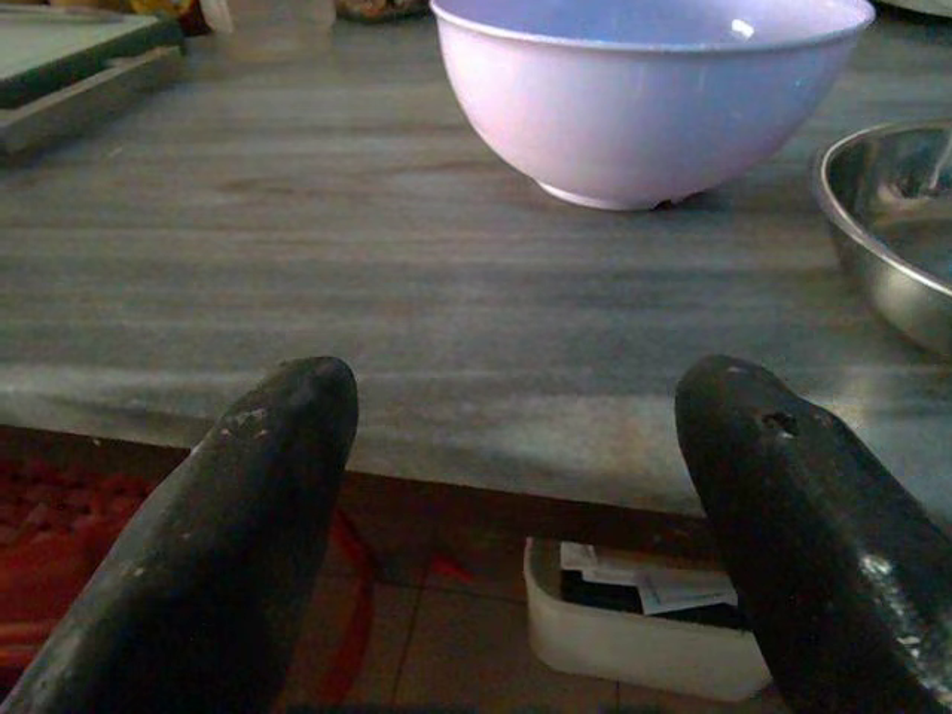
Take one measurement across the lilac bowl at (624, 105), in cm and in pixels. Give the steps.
Actual span ≈ 11.1 cm
Edge pixels: (460, 105), (818, 105)
Apparent span = 818 - 460 = 358 px
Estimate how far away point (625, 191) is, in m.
0.193
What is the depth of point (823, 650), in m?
0.063
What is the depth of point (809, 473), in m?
0.068
